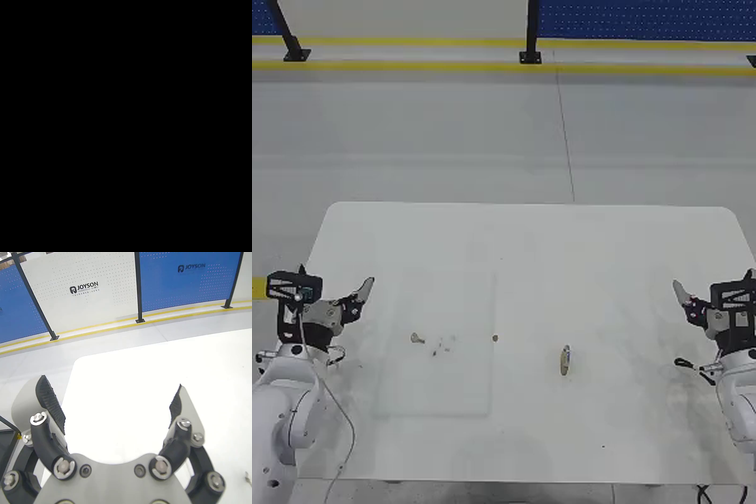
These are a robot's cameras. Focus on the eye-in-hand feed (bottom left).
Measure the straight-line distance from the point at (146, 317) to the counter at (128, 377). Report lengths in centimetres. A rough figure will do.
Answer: Best guess: 207 cm.
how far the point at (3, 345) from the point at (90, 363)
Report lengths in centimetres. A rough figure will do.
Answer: About 271 cm.
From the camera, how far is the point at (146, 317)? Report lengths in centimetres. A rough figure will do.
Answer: It's 210 cm away.
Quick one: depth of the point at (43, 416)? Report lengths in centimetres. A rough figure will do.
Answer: That's 8 cm.
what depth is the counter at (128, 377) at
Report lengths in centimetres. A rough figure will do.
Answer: Its depth is about 30 cm.
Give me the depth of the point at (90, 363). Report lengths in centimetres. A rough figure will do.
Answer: 36 cm or so.
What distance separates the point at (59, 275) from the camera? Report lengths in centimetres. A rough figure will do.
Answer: Maybe 153 cm.
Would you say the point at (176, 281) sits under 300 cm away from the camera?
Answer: Yes.
